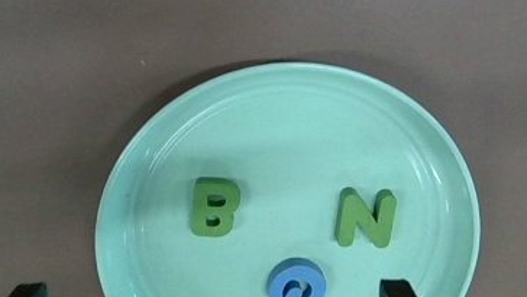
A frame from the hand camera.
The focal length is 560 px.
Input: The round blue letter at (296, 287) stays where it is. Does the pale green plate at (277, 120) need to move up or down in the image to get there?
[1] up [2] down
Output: 2
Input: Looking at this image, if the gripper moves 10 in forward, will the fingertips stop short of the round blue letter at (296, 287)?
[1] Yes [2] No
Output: 2
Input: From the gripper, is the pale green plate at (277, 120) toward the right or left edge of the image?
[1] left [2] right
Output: 2
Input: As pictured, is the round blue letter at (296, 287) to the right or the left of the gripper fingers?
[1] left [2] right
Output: 2
